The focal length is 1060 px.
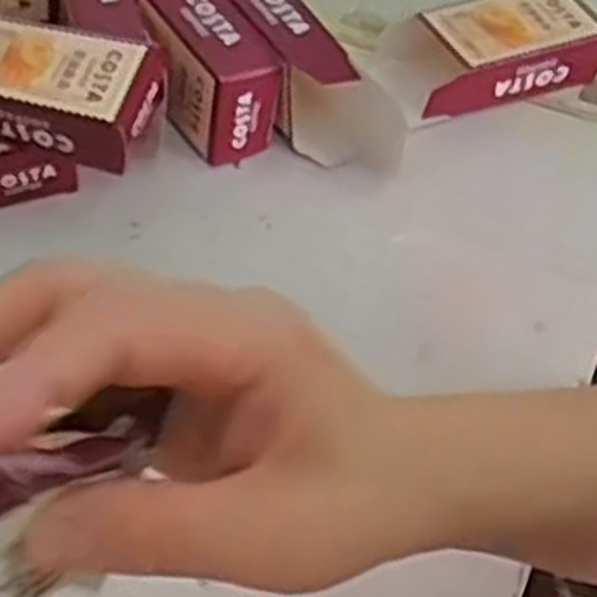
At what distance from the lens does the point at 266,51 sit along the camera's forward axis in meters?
0.52

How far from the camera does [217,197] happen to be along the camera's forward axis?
1.756 ft

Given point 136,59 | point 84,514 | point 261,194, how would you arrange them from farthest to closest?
point 261,194, point 136,59, point 84,514

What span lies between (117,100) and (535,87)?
9.68 inches

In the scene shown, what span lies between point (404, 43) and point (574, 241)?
0.15 m

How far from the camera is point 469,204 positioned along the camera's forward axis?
540 millimetres

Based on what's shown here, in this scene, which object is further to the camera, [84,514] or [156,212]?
[156,212]

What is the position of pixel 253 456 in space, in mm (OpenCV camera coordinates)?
(-10, 34, 230)

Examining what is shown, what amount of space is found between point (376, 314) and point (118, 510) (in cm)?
28.9

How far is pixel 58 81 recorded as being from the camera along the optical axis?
47.4 cm

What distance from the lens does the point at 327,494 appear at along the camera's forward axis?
9.32 inches

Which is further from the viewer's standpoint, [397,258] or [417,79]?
[417,79]

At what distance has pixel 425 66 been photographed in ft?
1.91

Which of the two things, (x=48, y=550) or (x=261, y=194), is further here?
(x=261, y=194)

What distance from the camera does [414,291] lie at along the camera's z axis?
50.2 centimetres

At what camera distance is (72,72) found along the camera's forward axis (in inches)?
18.82

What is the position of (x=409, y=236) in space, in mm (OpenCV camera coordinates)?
(53, -30, 520)

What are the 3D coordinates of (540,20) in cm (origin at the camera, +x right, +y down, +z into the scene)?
(13.2, -15.3, 58.9)

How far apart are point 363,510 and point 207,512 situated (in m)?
0.04

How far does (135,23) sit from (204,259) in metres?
0.13

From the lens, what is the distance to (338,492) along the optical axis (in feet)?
0.79

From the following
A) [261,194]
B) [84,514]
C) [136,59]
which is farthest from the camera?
[261,194]

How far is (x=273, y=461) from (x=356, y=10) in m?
0.46
